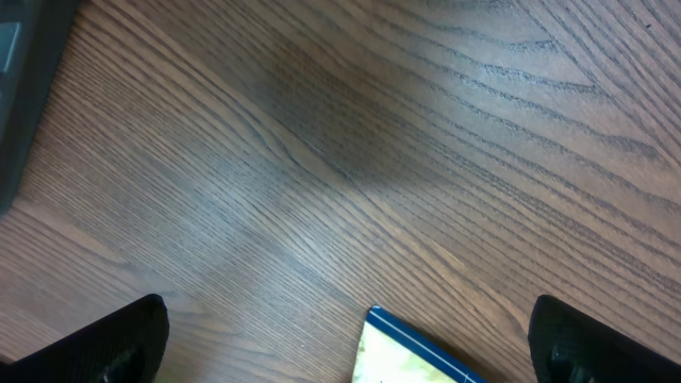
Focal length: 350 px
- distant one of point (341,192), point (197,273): Point (197,273)
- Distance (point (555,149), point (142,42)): 234 mm
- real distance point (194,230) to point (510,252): 209 mm
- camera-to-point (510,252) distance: 217 mm
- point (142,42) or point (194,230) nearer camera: Point (142,42)
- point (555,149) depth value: 187 mm
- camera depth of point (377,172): 205 mm
